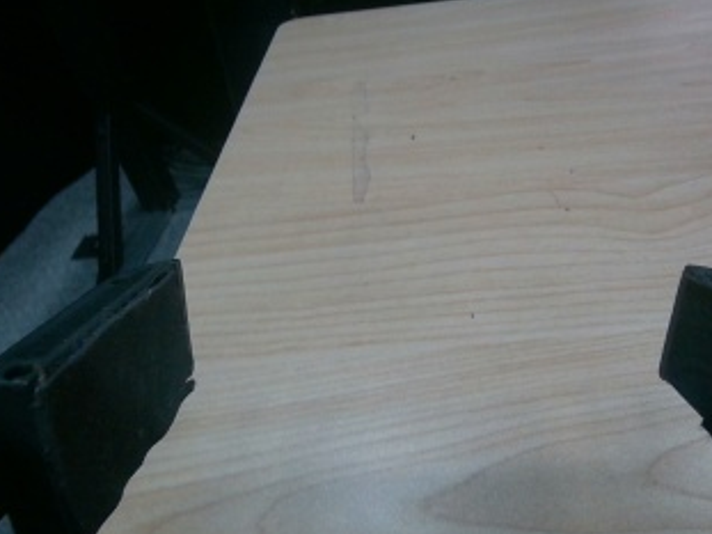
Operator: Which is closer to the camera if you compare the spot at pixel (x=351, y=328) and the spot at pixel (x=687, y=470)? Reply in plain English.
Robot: Depth-wise, of the spot at pixel (x=351, y=328) and the spot at pixel (x=687, y=470), the nearer is the spot at pixel (x=687, y=470).
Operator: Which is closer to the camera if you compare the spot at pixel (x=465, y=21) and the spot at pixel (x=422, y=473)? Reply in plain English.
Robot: Depth-wise, of the spot at pixel (x=465, y=21) and the spot at pixel (x=422, y=473), the nearer is the spot at pixel (x=422, y=473).
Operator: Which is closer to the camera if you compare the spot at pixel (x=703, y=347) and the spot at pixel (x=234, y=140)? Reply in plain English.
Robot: Depth-wise, of the spot at pixel (x=703, y=347) and the spot at pixel (x=234, y=140), the nearer is the spot at pixel (x=703, y=347).
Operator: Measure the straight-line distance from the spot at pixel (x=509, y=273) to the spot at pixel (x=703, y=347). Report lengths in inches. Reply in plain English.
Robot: As the crow flies, the spot at pixel (x=509, y=273) to the spot at pixel (x=703, y=347) is 4.2 in.
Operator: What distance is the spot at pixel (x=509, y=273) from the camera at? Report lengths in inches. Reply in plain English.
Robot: The depth of the spot at pixel (x=509, y=273) is 7.3 in.
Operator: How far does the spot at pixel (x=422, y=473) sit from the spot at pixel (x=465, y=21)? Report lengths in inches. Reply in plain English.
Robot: The real-world distance between the spot at pixel (x=465, y=21) and the spot at pixel (x=422, y=473) is approximately 16.1 in.
